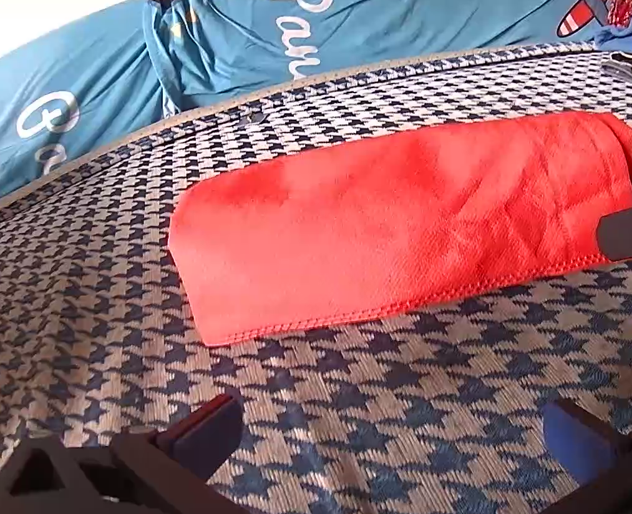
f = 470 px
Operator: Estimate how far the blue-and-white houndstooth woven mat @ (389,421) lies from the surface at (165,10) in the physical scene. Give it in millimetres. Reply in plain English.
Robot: About 496 millimeters.
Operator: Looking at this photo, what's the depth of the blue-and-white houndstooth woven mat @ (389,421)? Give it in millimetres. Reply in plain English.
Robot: About 176 millimeters from the camera.
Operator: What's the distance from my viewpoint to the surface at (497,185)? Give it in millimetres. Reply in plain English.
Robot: It's roughly 207 millimeters from the lens.
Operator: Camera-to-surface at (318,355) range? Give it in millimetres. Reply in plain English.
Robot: Maybe 214 millimeters.
